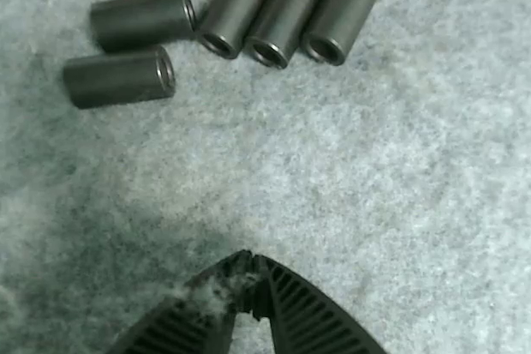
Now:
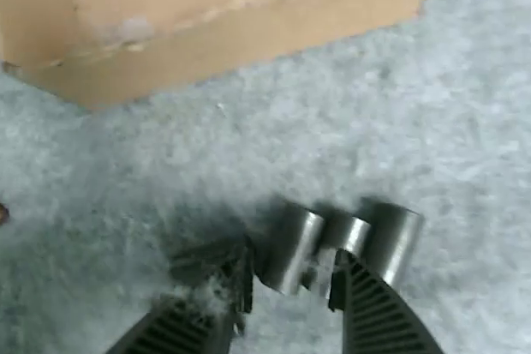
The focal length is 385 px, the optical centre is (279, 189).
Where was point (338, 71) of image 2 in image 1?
out of view
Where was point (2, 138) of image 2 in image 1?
out of view
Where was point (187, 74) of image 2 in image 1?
out of view
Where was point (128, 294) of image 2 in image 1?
[41, 56]
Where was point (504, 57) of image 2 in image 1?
out of view
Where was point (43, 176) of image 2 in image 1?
out of view
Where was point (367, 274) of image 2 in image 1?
on the gripper
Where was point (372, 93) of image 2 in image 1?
out of view
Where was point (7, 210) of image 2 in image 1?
out of view
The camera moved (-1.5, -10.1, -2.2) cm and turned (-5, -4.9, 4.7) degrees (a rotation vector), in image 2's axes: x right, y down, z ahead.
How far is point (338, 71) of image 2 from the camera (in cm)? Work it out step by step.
Match in image 1: out of view, so can't triangulate
Estimated depth ≈ 16.6 cm
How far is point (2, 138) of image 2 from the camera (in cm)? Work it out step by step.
Match in image 1: out of view, so can't triangulate
Estimated depth ≈ 18.2 cm
